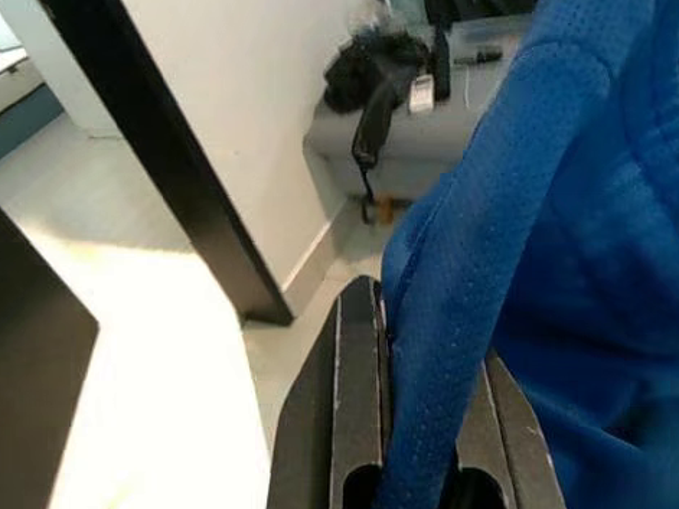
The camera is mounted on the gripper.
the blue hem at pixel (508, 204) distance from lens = 66 mm
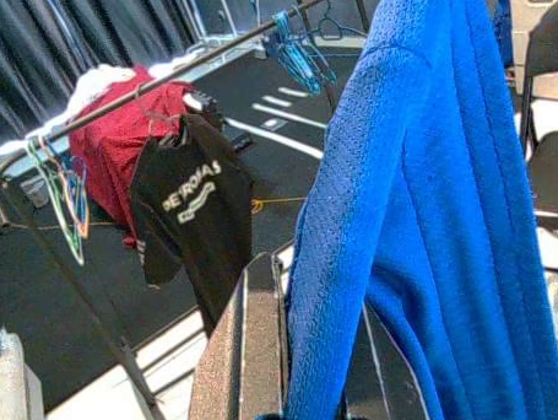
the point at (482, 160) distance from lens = 109 mm
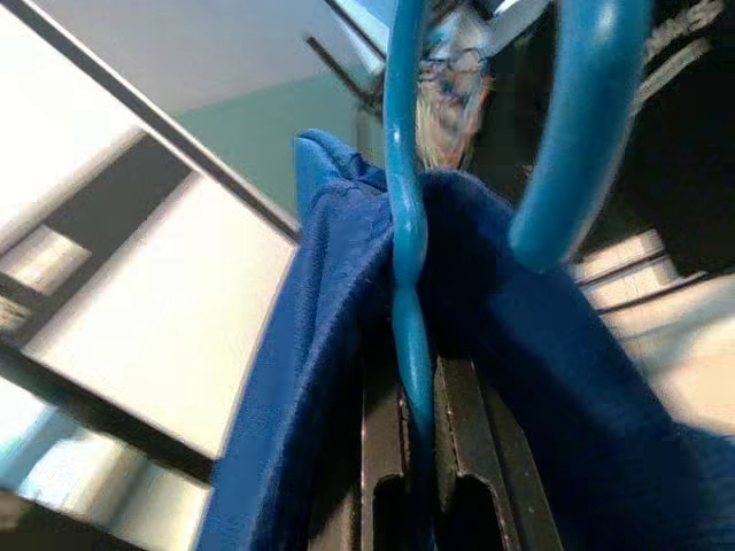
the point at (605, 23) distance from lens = 55 mm
